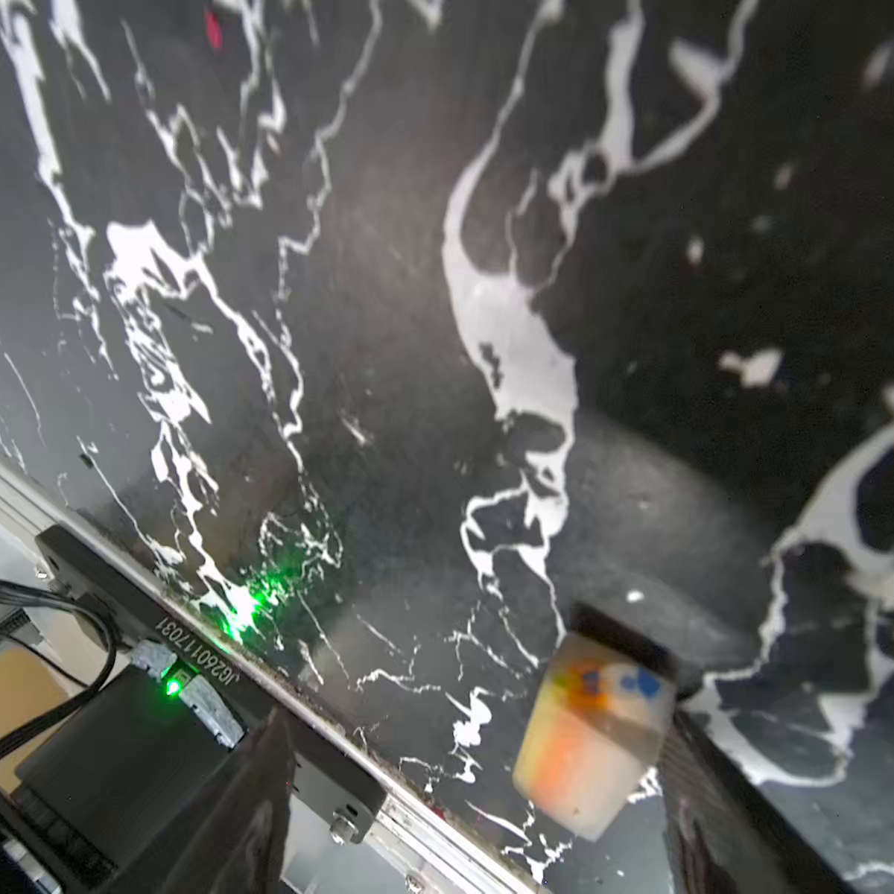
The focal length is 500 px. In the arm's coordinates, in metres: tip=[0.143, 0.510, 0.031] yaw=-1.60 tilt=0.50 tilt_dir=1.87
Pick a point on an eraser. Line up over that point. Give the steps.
Eraser: at (594, 736)
Spot straight below the gripper: (522, 660)
Error right in the image ≈ 0.019 m
Error up in the image ≈ 0.009 m, ignoring height (the point only appears below the landing spot because of the viewpoint)
Image right, in the arm's axes = (cos(yaw), sin(yaw)) = (cos(-1.60), sin(-1.60)) = (-0.029, -1.000)
Image up, in the arm's axes = (-sin(yaw), cos(yaw)) = (1.000, -0.029)
Move = error right × image right + error up × image up = 0.019 × (-0.029, -1.000) + 0.009 × (1.000, -0.029) = (0.008, -0.019) m
Target = tip + move = (0.143, 0.510) + (0.008, -0.019) = (0.151, 0.491) m
Distance to move = √(0.008² + (-0.019)²) = 0.021 m
Already lined up (within 0.02 m)? 0.021 ≥ 0.02, so no
